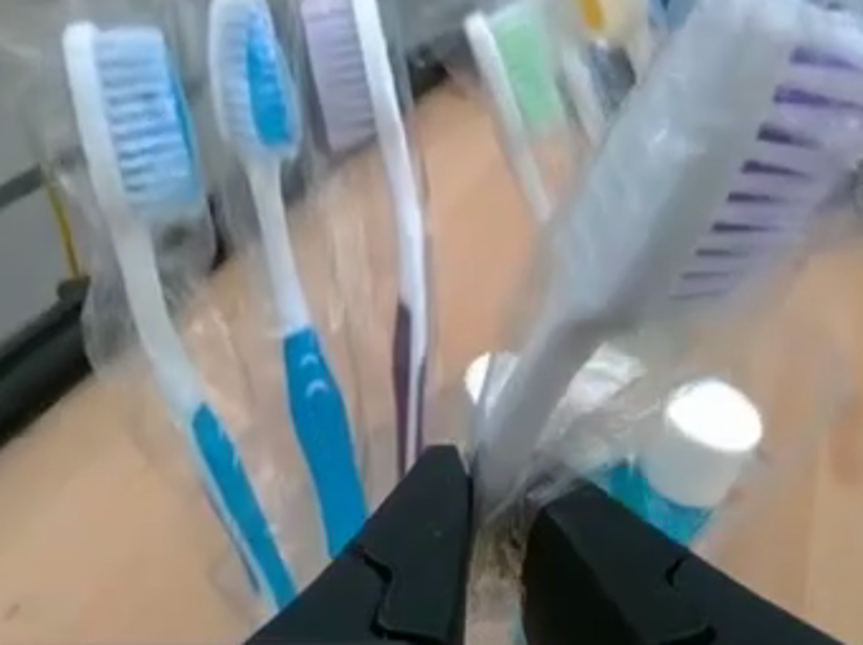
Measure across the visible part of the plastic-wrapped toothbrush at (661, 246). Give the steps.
Physical span ~ 6.2 cm
Opposite edges: (479, 493), (836, 11)
Apparent span = sqrt((836 - 479)**2 + (493 - 11)**2) = 600 px
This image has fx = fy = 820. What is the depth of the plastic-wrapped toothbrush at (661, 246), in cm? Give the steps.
Depth = focal length * physical span / apparent span = 820 * 6.2 / 600 = 8.5 cm
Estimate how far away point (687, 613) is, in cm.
6.3
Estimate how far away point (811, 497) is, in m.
0.297
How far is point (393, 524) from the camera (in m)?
0.082
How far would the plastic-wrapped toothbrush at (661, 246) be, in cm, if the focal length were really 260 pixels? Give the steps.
Depth = focal length * physical span / apparent span = 260 * 6.2 / 600 = 2.7 cm
